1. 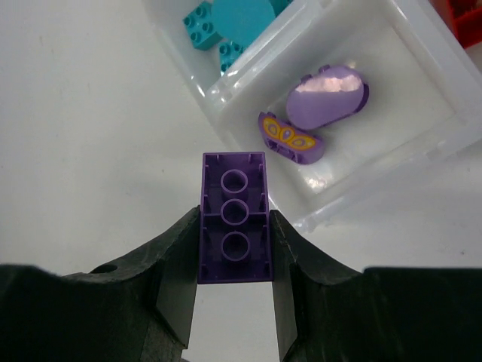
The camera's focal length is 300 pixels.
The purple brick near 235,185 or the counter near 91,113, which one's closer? The purple brick.
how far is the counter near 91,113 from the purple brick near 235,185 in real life 0.346 meters.
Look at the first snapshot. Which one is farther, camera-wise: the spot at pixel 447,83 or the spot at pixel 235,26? The spot at pixel 235,26.
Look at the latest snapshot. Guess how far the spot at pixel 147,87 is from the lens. 0.356 meters.
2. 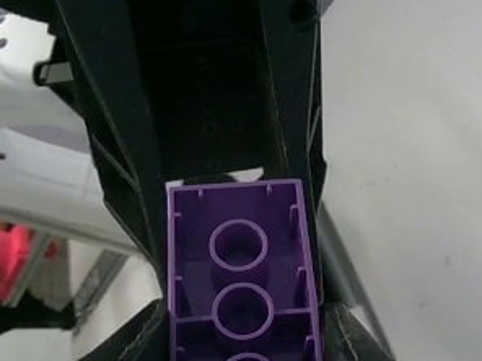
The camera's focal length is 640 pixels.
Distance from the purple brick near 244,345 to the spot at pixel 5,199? 0.439 meters.
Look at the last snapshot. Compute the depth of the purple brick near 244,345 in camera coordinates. 0.131 meters.
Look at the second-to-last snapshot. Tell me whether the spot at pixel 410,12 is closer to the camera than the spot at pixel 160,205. Yes.
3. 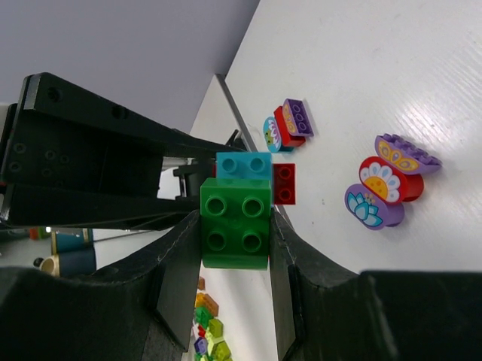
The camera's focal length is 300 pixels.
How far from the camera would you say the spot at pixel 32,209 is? 0.146 meters.
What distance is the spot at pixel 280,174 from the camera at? 0.195 meters.
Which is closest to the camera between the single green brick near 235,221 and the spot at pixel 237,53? The single green brick near 235,221.
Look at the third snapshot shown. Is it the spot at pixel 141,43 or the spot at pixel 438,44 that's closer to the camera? The spot at pixel 438,44.
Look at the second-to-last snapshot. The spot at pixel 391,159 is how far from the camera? 0.594 meters.
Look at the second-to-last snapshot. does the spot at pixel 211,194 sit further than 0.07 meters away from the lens Yes.
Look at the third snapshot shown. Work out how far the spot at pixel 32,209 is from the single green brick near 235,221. 0.103 meters.
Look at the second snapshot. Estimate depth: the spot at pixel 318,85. 0.195 meters.
